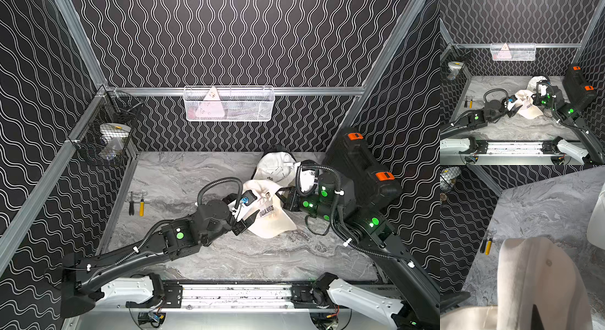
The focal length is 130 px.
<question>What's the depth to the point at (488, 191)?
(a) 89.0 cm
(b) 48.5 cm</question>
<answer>(a)</answer>
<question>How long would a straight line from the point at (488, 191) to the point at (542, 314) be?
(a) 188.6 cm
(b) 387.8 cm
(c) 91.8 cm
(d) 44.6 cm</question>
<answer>(c)</answer>
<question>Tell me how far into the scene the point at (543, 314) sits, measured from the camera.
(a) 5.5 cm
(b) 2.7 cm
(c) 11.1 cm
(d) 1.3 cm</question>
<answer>(c)</answer>
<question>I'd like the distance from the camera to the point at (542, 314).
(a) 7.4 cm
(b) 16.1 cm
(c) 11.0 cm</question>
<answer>(c)</answer>
